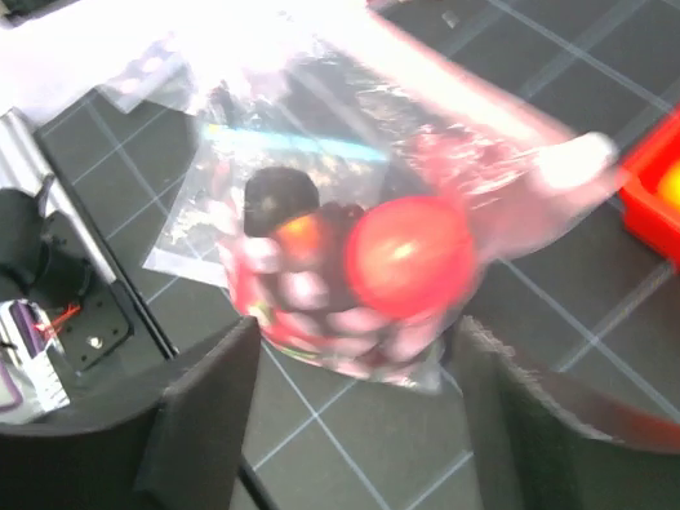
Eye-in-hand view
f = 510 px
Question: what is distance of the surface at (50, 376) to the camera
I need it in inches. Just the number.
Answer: 20.7

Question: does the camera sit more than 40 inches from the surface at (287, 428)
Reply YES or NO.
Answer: NO.

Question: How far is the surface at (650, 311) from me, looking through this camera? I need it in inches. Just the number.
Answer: 15.6

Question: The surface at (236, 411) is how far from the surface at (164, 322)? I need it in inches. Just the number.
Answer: 16.6

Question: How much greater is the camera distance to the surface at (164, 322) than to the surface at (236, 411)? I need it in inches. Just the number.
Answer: 15.5

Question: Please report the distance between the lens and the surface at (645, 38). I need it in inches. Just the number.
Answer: 19.5

